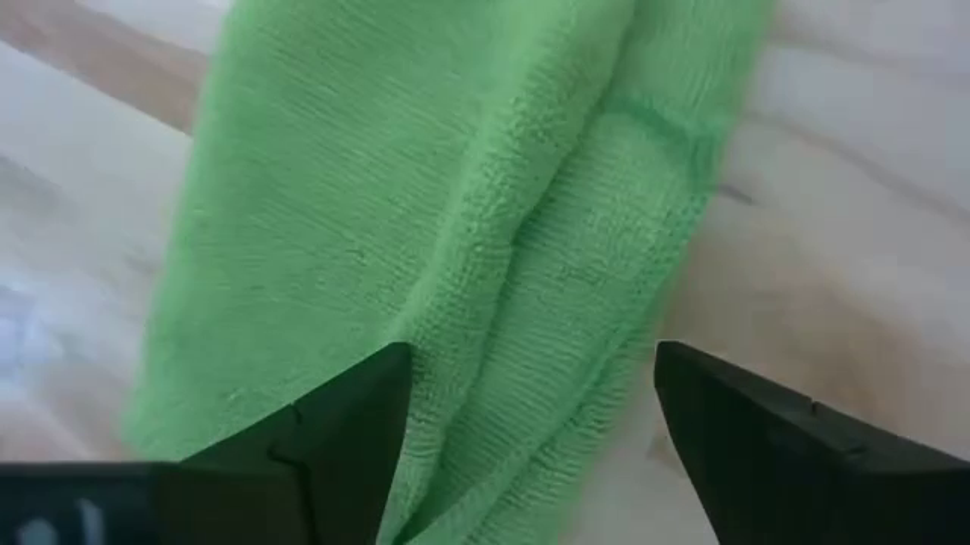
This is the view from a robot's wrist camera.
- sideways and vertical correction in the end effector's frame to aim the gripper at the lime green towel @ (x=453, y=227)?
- Left 18 millimetres / up 26 millimetres.
